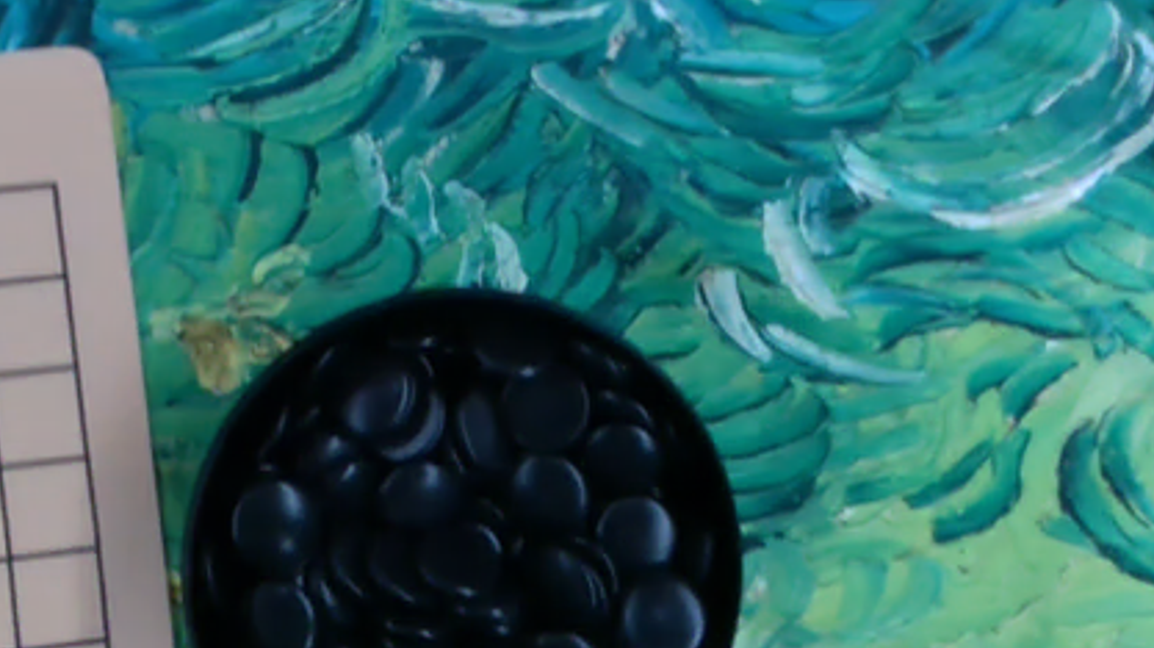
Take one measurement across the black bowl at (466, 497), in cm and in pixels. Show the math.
Actual span ≈ 12.5 cm
Edges: (204, 473), (733, 522)
Apparent span = √((733 − 204)² + (522 − 473)²) = 531 px
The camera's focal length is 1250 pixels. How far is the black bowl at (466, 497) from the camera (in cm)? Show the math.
Depth = focal length × actual span ÷ apparent span = 1250 × 12.5 ÷ 531 = 29.4 cm
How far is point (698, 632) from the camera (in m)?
0.295
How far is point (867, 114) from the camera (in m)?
0.337
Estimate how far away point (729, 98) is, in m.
0.335
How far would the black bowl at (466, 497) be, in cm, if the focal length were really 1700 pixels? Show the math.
Depth = focal length × actual span ÷ apparent span = 1700 × 12.5 ÷ 531 = 40.0 cm
